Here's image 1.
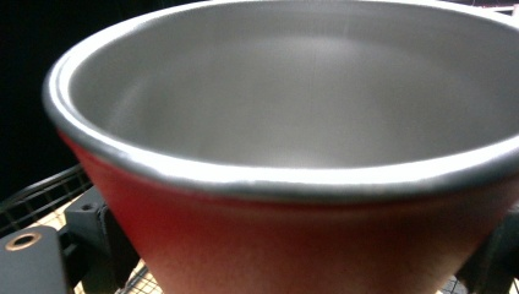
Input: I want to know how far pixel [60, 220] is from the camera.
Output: Approx. 397 millimeters
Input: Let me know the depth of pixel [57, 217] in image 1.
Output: Approx. 407 millimeters
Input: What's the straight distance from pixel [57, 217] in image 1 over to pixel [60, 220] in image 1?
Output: Approx. 17 millimeters
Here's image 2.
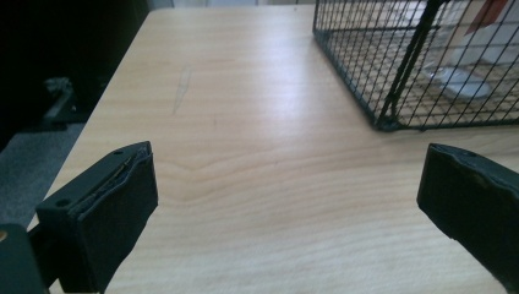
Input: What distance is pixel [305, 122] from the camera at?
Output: Approx. 225 millimeters
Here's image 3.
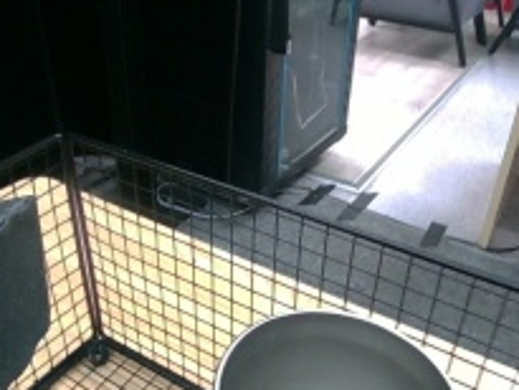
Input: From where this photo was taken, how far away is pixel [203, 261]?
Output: Approx. 471 millimeters
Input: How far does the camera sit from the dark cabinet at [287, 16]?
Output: Approx. 1334 millimeters
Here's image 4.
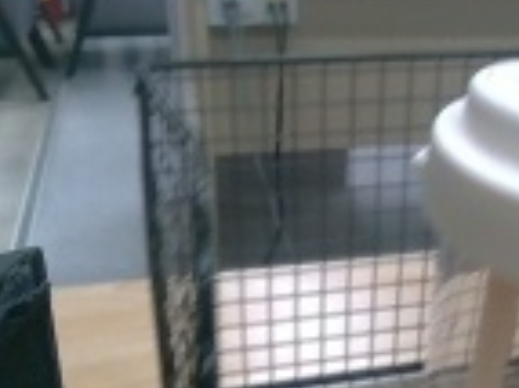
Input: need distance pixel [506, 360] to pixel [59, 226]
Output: Approx. 2013 millimeters
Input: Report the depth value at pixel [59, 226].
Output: Approx. 2105 millimeters
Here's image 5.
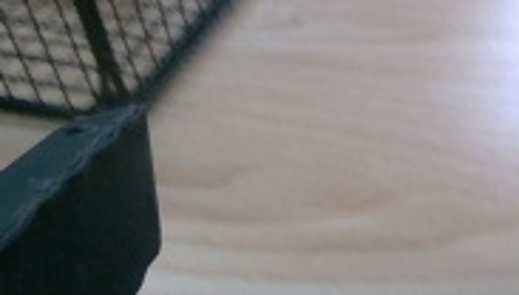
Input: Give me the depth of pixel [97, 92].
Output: Approx. 265 millimeters
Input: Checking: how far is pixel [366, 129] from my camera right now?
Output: Approx. 232 millimeters
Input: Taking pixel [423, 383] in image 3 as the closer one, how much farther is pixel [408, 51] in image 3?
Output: Approx. 2918 millimeters
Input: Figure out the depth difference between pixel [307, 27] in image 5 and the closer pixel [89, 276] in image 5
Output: Approx. 211 millimeters
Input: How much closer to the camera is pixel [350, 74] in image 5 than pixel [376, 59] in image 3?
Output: 2729 millimeters
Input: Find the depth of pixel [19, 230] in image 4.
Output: Approx. 2077 millimeters
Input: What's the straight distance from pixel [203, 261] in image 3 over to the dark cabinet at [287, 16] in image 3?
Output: Approx. 1001 millimeters
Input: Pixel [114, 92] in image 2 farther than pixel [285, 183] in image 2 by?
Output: Approx. 77 millimeters
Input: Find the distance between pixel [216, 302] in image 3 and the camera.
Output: Approx. 421 millimeters
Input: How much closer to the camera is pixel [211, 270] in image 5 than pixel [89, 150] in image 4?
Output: 2429 millimeters
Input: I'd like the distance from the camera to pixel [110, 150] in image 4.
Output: Approx. 2627 millimeters
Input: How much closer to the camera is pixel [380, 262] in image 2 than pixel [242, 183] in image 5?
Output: 80 millimeters
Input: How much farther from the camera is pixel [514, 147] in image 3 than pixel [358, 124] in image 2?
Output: 1190 millimeters
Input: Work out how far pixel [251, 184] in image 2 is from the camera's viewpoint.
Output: Approx. 179 millimeters
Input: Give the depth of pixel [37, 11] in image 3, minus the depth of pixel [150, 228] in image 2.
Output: 1049 millimeters
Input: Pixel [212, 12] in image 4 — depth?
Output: Approx. 1539 millimeters
